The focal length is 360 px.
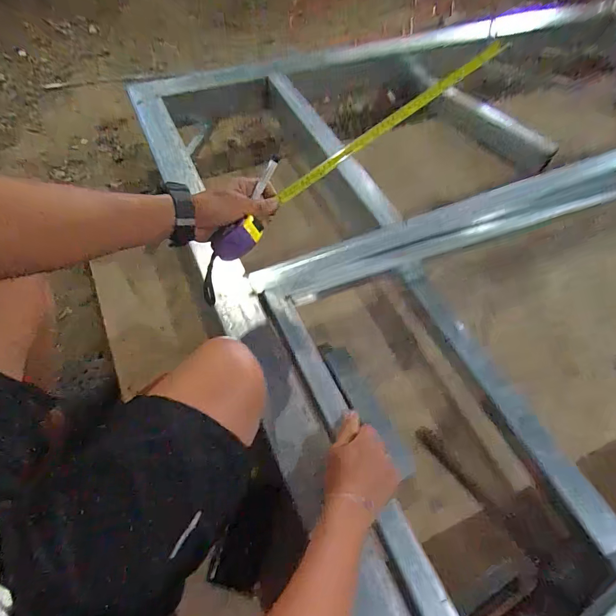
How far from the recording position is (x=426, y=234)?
0.74 m

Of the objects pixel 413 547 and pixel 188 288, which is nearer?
pixel 413 547

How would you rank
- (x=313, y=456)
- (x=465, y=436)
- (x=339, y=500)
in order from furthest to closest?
(x=465, y=436) > (x=313, y=456) > (x=339, y=500)

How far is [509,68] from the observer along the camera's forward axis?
1283 millimetres

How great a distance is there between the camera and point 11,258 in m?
0.35

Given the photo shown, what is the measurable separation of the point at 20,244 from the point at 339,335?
0.58 m

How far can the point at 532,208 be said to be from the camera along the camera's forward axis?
846 millimetres

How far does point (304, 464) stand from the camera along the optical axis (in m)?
0.51

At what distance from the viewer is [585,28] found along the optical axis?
127.6cm

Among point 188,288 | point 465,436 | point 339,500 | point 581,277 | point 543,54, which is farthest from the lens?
point 543,54

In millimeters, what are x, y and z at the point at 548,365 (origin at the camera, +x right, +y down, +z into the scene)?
(548, 130, 831)

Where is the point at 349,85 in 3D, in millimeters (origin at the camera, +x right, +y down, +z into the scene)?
(138, -742, 1211)

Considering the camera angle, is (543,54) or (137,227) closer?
(137,227)

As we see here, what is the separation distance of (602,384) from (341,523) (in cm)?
74.2

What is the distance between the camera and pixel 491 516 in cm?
65.3

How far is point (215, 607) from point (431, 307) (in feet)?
2.28

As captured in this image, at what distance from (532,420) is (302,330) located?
1.375 feet

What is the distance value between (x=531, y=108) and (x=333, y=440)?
1.43 m

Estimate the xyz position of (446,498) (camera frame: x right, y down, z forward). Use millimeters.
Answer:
(251, 346, 659)

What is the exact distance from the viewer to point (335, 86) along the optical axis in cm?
121.1

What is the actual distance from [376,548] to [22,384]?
477mm

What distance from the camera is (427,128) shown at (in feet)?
3.78
